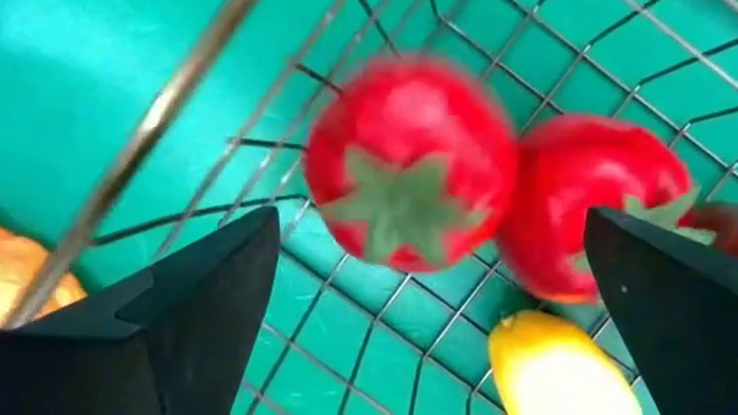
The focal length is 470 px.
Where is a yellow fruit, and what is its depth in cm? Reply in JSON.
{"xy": [557, 376], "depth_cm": 17.3}
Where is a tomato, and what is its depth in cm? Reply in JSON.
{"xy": [410, 167], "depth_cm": 12.4}
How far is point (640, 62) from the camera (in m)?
0.206
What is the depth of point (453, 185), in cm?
12.7
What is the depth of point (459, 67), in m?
0.208
